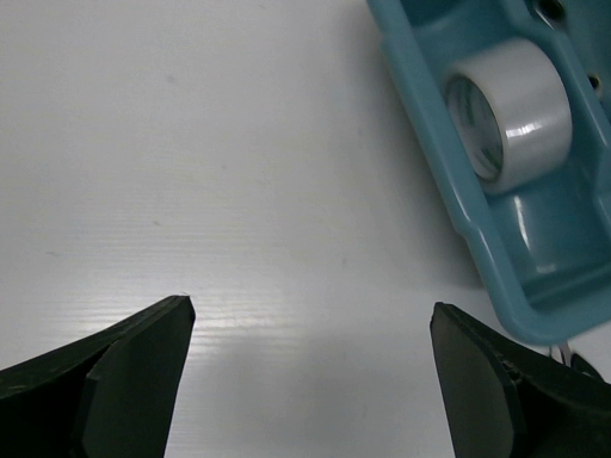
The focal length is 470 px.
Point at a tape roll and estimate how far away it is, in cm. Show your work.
Position in the image: (508, 105)
Edge pixels: (486, 51), (539, 175)
Apparent size = √((539 - 486)² + (175 - 51)²) = 135 px
Real size ≈ 9.2 cm
Distance = focal length × real size / apparent size = 470 × 9.2 / 135 = 32.0 cm
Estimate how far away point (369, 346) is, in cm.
34.6
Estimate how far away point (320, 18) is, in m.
0.391
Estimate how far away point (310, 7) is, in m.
0.391
